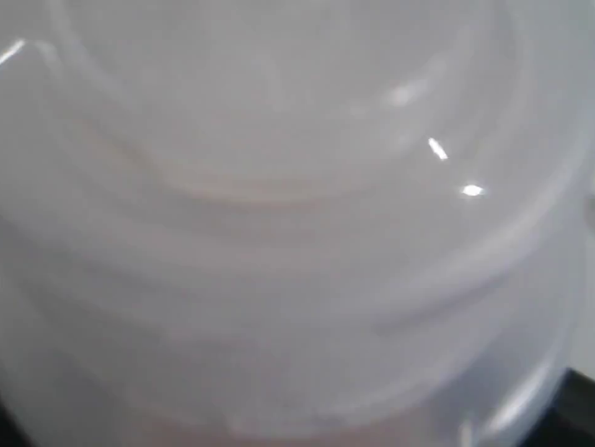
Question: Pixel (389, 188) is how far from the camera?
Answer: Pixel (389, 188) sits about 26.9 cm away.

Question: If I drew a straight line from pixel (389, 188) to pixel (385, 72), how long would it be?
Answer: It comes to 7.6 cm.

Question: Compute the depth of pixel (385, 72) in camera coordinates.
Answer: About 30.6 cm.

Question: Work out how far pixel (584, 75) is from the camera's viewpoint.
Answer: Depth: 31.4 cm.

